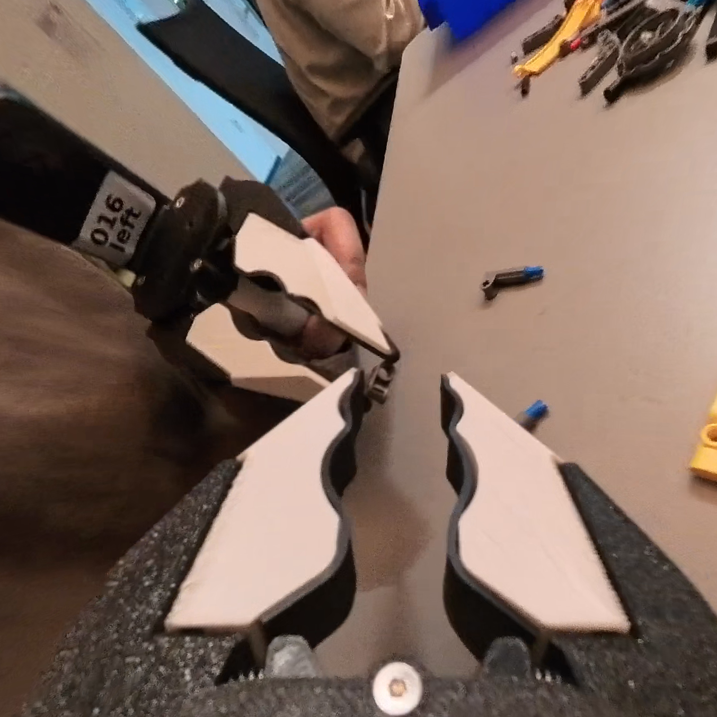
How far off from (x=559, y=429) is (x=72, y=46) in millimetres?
4423

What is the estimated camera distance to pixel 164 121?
379.2cm

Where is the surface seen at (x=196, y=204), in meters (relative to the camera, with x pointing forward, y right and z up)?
(0.231, -0.076, 0.071)

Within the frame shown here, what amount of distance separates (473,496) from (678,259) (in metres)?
0.151

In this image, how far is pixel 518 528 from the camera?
0.235 feet

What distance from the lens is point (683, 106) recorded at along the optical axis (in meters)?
0.218

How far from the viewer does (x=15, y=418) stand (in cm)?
20.7

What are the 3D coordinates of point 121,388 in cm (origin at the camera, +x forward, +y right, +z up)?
(25.4, -12.9, -2.0)

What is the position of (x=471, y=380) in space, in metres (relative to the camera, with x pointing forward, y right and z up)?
(0.206, 0.057, -0.012)

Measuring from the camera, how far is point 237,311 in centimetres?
20.3

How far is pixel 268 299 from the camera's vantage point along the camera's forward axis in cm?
23.9

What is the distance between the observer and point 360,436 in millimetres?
240

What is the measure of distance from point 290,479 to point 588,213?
0.211 metres

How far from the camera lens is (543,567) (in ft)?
0.209

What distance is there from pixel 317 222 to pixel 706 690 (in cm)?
25.2

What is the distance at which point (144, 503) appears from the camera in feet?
0.734
